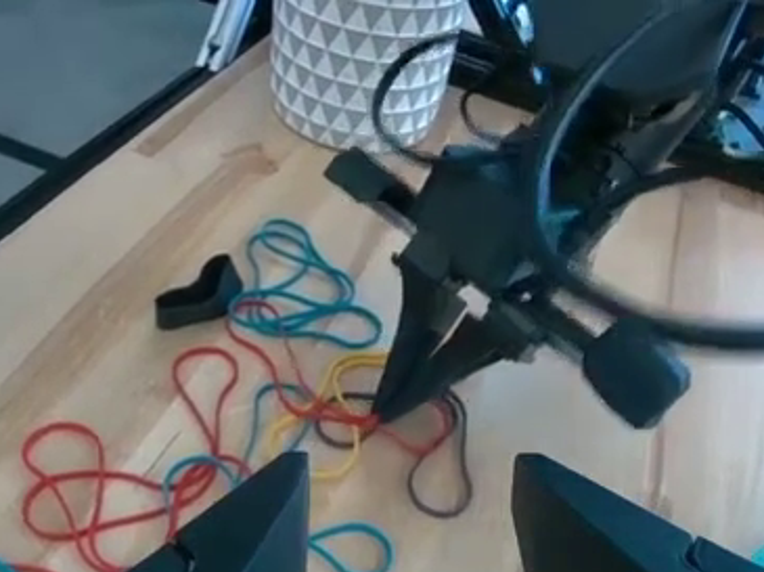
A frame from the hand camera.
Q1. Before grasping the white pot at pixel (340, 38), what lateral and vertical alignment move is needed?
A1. Centering the claw on the white pot at pixel (340, 38) means moving it 2.6 centimetres left and 10.2 centimetres up.

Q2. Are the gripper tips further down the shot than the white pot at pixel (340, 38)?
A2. Yes.

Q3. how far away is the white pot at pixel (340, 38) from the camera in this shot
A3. The white pot at pixel (340, 38) lies at roughly 43.0 centimetres from the camera.

